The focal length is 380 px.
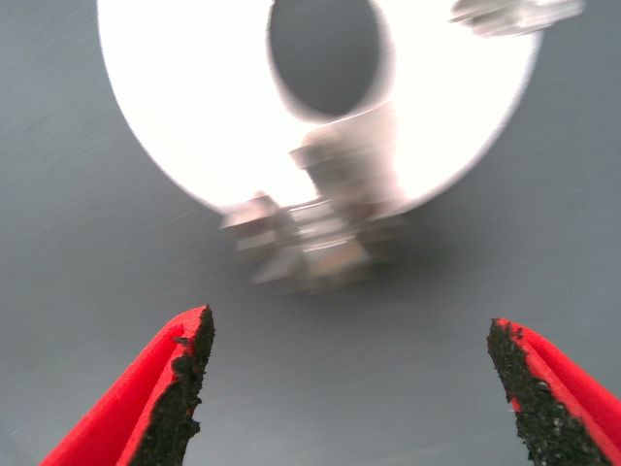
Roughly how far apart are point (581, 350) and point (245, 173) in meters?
0.21

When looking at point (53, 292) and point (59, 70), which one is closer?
point (59, 70)

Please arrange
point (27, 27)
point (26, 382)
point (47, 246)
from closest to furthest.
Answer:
point (27, 27)
point (47, 246)
point (26, 382)

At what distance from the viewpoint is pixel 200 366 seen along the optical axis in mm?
83

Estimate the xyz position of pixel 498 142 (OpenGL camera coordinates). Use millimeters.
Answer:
(76, 40, -158)

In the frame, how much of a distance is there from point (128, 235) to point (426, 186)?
128 millimetres

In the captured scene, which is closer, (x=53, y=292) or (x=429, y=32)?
(x=429, y=32)

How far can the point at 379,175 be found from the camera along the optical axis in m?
0.16

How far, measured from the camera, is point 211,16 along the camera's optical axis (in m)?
0.13

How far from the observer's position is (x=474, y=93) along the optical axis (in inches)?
5.67

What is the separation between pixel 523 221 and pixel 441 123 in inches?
2.61

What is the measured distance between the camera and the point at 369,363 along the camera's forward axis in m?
0.20

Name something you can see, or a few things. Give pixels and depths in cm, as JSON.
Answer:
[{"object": "larger gear", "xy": [315, 244], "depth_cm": 16.9}]

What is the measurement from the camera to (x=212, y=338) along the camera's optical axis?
9.3 cm

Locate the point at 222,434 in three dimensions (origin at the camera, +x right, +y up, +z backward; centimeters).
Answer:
(-5.4, -11.2, -21.4)

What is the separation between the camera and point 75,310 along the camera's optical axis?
172 millimetres

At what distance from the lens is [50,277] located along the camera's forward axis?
0.17 m

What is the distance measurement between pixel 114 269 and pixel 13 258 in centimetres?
4.1
